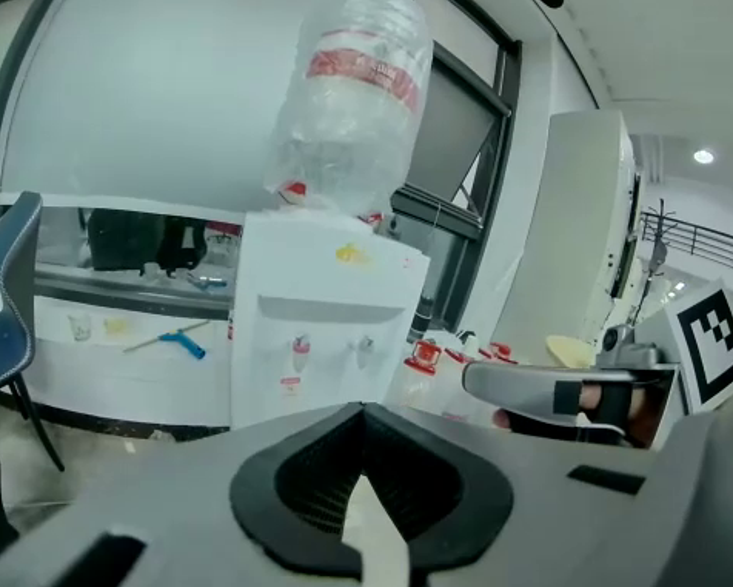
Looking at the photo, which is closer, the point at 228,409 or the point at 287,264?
the point at 287,264

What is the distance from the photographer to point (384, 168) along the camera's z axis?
0.361 meters

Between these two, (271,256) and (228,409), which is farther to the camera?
(228,409)

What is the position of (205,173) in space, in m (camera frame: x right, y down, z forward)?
(-0.608, -0.455, 0.711)

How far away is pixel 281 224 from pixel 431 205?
1.027 metres

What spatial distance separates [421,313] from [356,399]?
2.433 ft

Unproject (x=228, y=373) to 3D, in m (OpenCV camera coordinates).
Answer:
(-0.440, 0.260, 0.659)

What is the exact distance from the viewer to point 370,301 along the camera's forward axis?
1.169ft

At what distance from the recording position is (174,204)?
70.0 centimetres

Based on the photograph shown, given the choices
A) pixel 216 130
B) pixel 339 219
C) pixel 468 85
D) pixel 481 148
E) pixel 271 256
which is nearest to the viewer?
pixel 271 256

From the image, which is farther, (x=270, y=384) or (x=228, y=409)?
(x=228, y=409)

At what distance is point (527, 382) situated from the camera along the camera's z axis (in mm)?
122

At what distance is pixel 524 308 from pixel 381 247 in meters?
1.123

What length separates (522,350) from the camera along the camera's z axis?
1071 millimetres

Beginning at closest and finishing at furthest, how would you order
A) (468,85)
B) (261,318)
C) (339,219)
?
1. (261,318)
2. (339,219)
3. (468,85)

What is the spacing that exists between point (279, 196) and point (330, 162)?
96mm

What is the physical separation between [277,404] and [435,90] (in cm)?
152.1

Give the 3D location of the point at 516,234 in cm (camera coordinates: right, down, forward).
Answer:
(84.8, -32.7, 116.4)

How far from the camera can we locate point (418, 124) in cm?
37.9

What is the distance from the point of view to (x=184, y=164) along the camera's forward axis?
2.173 feet

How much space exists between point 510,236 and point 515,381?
135.2 cm

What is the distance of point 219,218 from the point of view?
2.612 ft

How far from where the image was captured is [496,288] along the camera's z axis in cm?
122.6
